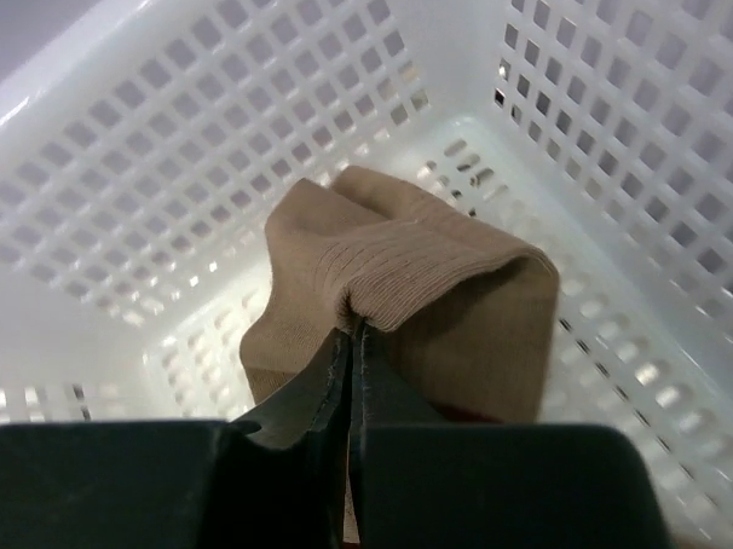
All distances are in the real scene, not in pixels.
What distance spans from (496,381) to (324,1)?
0.14 m

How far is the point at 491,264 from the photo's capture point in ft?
0.49

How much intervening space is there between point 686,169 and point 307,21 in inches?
4.77

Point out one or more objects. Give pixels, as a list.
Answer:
- brown sock [448, 284]
- white mesh basket [163, 138]

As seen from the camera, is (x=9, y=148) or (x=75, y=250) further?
(x=75, y=250)

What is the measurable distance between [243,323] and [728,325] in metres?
0.18

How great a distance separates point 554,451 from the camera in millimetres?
32

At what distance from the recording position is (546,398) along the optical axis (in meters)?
0.17

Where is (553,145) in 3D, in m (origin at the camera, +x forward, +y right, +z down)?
(0.170, 0.067, -0.046)

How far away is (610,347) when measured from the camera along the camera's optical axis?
6.47 inches

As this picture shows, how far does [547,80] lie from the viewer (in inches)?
5.99

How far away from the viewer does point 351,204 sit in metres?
0.19

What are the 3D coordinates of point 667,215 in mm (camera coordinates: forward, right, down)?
(139, 89, -17)

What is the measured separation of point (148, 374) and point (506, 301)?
0.16 meters

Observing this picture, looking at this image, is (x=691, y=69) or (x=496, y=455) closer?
(x=496, y=455)

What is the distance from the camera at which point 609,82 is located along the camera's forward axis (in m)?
0.13

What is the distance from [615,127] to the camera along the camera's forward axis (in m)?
0.14

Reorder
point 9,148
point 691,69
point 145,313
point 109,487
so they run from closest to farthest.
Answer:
point 109,487 < point 691,69 < point 9,148 < point 145,313
